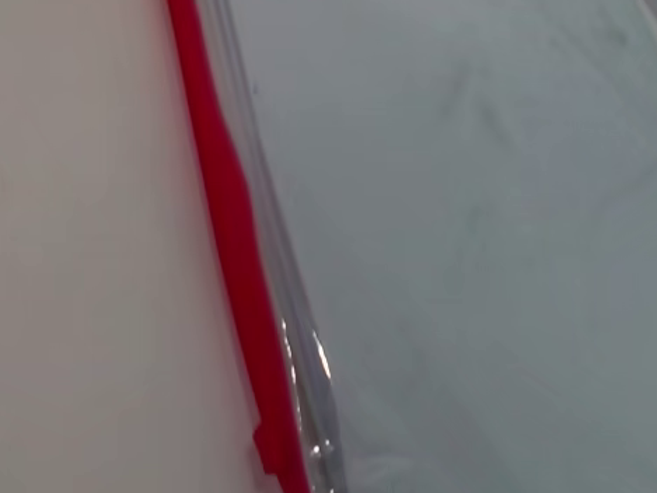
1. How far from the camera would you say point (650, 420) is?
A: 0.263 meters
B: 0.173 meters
A
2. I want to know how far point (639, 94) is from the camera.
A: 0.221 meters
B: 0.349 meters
B
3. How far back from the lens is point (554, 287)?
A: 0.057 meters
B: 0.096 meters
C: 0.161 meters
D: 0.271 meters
D
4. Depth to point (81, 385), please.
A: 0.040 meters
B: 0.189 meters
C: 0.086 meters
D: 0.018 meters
B
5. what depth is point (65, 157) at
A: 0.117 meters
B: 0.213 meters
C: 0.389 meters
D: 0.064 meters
B
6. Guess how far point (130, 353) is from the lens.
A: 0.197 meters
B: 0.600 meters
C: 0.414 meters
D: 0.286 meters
A
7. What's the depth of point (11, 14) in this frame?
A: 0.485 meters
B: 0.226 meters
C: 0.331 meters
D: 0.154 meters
B
